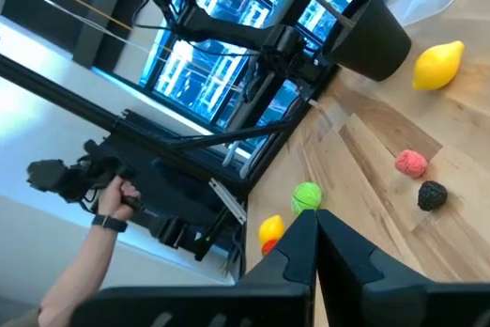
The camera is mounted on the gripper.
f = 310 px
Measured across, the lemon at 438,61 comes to 0.045 m.
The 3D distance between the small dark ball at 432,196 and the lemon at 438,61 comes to 0.166 m.
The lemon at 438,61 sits 0.336 m from the camera.
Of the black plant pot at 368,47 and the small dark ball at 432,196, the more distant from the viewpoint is the black plant pot.
